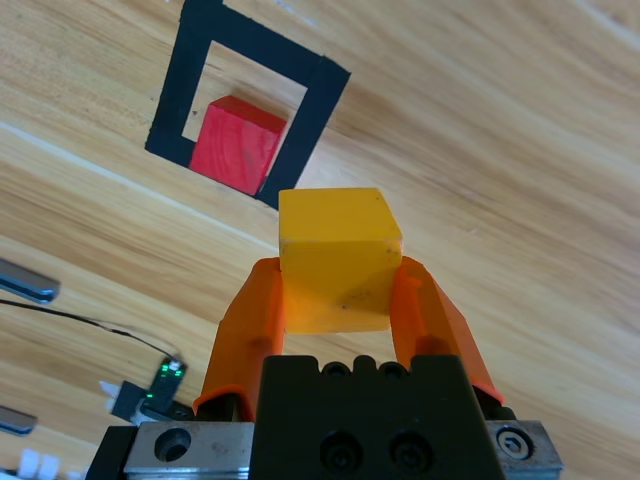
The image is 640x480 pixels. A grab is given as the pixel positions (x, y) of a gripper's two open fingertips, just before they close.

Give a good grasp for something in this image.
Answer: [[197, 119], [292, 161]]

